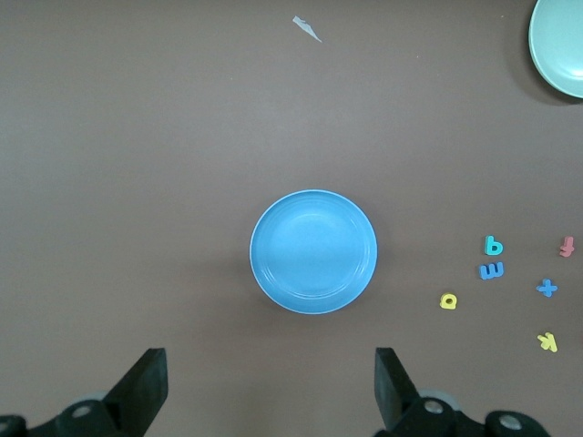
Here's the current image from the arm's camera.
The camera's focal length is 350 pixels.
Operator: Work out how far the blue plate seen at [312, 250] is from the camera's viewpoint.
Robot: Somewhere near 56.7 centimetres.
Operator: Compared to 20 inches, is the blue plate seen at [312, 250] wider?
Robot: No.
